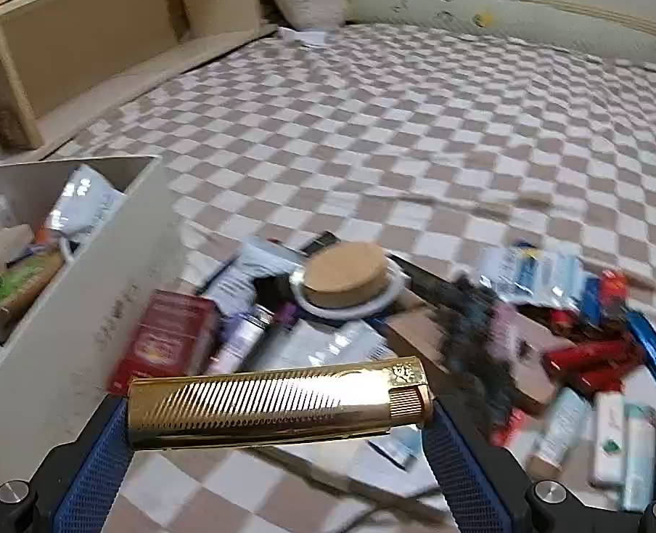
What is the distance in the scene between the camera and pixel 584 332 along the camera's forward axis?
293 mm

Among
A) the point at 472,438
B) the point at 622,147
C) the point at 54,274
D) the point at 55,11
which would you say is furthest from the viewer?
the point at 55,11

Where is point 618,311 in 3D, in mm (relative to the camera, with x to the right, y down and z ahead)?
(222, 31, 288)

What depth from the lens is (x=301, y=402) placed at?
108 mm

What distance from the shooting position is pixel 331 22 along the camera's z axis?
1.072m

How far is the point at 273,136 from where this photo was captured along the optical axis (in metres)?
0.631

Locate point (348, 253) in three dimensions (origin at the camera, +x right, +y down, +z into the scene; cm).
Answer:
(1.6, -1.0, 35.4)

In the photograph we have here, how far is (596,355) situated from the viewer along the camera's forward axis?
10.57 inches

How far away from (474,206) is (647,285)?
0.653 feet

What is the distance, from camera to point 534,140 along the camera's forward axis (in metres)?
0.557

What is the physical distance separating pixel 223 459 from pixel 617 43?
1198 mm

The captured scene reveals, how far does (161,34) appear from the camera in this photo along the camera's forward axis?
3.535 feet

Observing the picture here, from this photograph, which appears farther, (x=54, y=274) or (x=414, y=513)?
(x=54, y=274)

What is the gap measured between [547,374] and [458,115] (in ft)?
1.564

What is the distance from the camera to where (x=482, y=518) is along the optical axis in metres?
0.075

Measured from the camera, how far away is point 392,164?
54.5 centimetres

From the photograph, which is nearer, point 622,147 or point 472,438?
point 472,438

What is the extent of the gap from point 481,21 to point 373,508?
115.5 cm

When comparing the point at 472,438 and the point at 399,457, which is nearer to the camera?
the point at 472,438

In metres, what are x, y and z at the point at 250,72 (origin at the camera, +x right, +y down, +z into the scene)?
(-0.152, -0.403, 0.859)

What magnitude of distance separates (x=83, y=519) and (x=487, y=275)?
1.127ft

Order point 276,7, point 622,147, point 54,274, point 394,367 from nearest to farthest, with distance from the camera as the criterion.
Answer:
point 394,367, point 54,274, point 622,147, point 276,7

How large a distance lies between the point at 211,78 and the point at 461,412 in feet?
2.967
